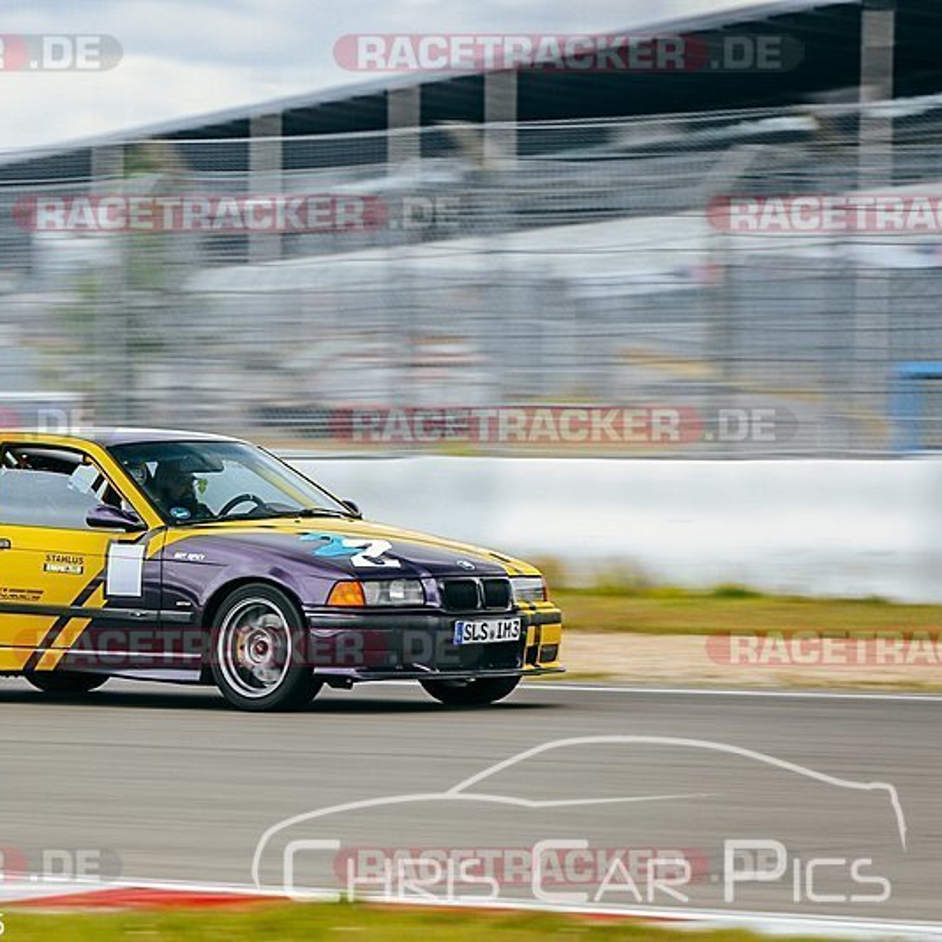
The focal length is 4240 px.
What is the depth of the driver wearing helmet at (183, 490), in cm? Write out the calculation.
Opposite edges: (146, 483), (207, 483)
Actual size ≈ 29.7 cm
Apparent size = 207 − 146 = 61 px
Distance from the camera = focal length × actual size / apparent size = 4240 × 29.7 / 61 = 2064.4 cm
